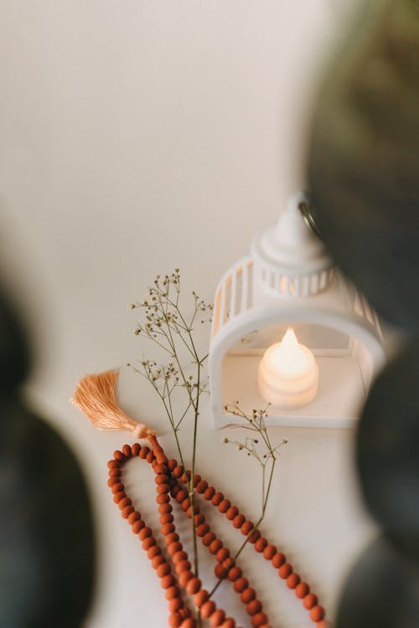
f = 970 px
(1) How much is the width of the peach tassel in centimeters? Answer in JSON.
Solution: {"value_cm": 3.5}
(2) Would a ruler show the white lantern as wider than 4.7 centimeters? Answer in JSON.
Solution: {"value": true}
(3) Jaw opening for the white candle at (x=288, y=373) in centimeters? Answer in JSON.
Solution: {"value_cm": 3.6}
